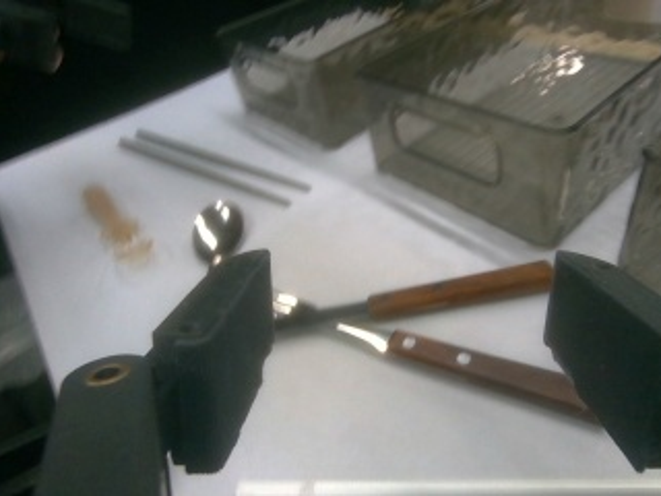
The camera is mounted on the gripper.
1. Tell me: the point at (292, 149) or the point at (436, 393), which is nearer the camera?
The point at (436, 393).
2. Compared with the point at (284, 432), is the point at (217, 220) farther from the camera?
Yep.
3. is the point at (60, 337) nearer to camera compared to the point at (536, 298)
Nope.
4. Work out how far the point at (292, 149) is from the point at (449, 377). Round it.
25 centimetres.
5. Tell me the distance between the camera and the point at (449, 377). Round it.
20 centimetres.
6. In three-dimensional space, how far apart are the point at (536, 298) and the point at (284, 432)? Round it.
14 centimetres.
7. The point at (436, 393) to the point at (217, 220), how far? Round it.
19 centimetres.
